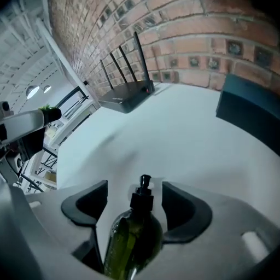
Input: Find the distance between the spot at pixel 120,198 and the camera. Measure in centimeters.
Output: 12.6
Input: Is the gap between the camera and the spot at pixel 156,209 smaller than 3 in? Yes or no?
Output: No.
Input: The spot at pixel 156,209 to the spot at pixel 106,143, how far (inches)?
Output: 7.7
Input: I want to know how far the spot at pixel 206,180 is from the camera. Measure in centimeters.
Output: 10.1
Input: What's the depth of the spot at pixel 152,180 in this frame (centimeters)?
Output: 12.8
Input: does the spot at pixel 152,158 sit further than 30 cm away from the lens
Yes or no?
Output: No.
